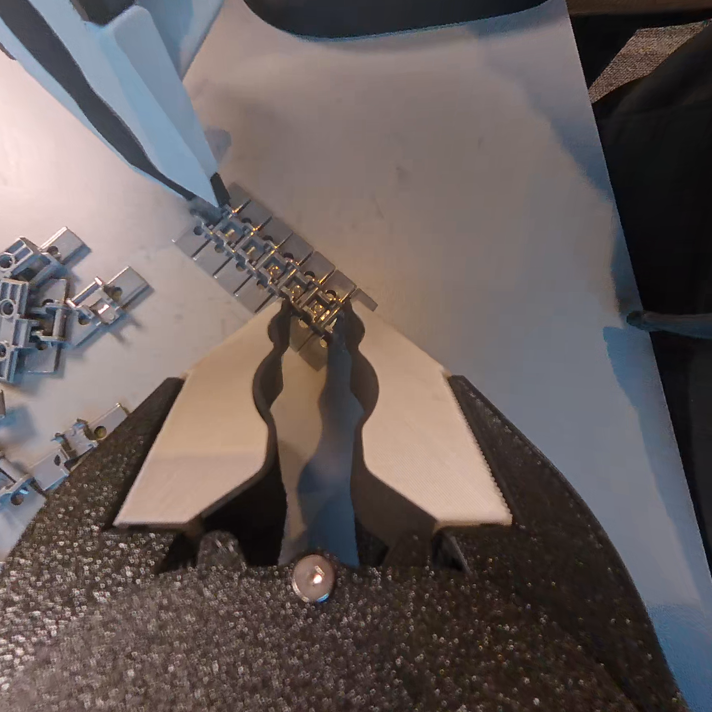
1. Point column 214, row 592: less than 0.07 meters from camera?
Yes
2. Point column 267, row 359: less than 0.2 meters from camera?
Yes
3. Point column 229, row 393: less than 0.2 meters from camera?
Yes
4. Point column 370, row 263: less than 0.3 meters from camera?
Yes
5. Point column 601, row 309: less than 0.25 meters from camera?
Yes
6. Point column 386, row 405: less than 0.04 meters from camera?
No
